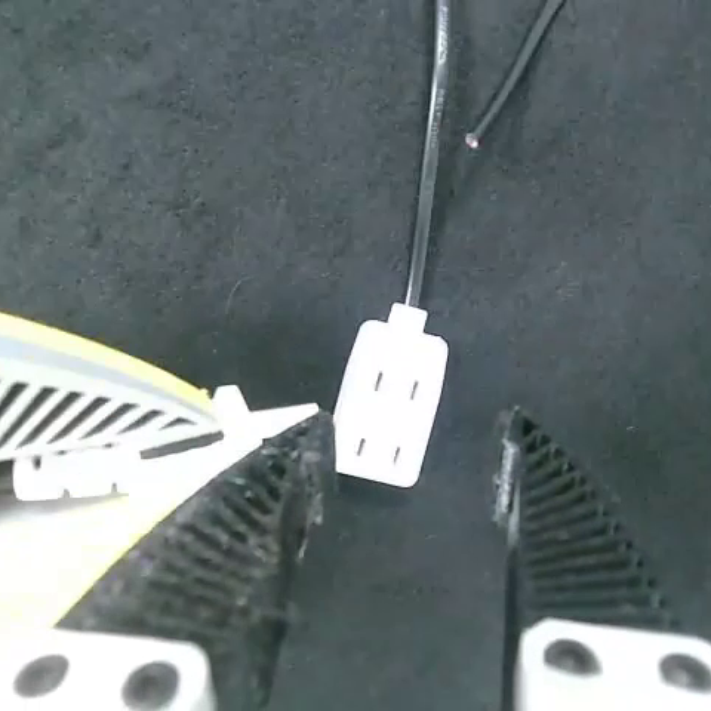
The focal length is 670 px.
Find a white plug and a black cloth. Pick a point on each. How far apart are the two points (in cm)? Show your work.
White plug: at (391, 388), depth ≈ 21.2 cm
Black cloth: at (174, 184), depth ≈ 21.5 cm
Gap across the image ≈ 9.5 cm
Depth gap = 21.5 - 21.2 = 0.3 cm
Distance = √(gap across the image² + depth gap²) = √(9.5² + 0.3²) = 9.5 cm
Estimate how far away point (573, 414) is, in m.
0.240
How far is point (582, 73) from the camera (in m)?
0.223
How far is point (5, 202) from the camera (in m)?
0.211
